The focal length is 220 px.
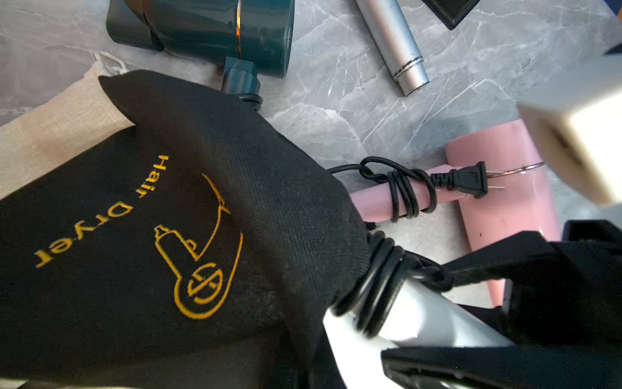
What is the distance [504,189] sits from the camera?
0.18 m

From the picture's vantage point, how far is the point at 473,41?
10.31 inches

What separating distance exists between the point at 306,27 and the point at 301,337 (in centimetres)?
27.6

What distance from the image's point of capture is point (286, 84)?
23.7cm

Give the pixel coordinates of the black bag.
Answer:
(162, 235)

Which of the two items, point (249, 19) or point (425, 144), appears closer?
point (249, 19)

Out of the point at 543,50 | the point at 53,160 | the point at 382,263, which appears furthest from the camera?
the point at 543,50

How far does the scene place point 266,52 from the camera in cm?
18.7

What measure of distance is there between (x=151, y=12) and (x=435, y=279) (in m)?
0.27

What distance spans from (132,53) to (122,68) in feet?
0.06

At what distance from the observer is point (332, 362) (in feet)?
0.21

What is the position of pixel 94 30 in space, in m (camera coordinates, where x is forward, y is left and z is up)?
(0.224, 0.216, 0.154)

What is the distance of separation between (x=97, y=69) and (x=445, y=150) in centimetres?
34.6

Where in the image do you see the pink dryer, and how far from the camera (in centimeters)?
(504, 192), 18.4 centimeters

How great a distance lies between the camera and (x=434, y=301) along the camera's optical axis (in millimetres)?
100

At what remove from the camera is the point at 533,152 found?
0.18 m

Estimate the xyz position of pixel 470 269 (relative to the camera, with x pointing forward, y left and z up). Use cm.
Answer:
(11.2, -8.6, -3.8)

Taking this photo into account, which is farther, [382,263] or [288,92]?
[288,92]

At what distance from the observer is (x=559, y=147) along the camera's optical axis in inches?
2.67

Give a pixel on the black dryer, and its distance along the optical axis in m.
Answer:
(215, 30), 0.179 m
